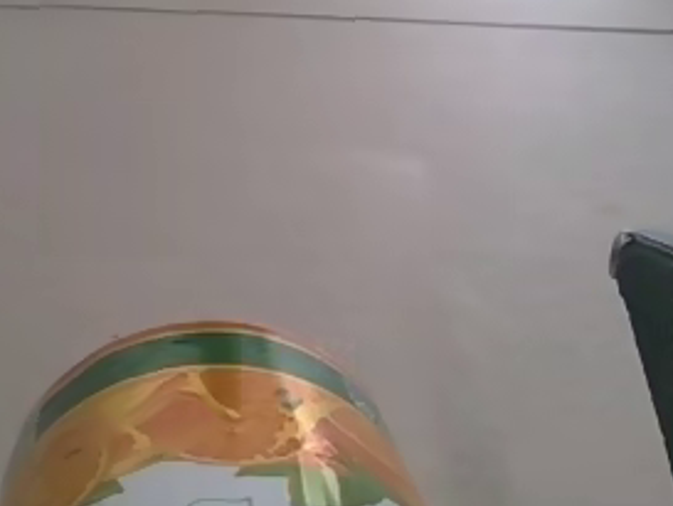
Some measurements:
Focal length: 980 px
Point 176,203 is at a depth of 8.9 inches.
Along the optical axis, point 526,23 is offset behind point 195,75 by 1.8 inches.
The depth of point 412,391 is 7.8 inches.
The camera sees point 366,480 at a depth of 4.9 inches.
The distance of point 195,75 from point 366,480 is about 6.5 inches.
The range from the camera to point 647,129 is 11.0 inches.
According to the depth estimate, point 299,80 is 10.7 inches from the camera.
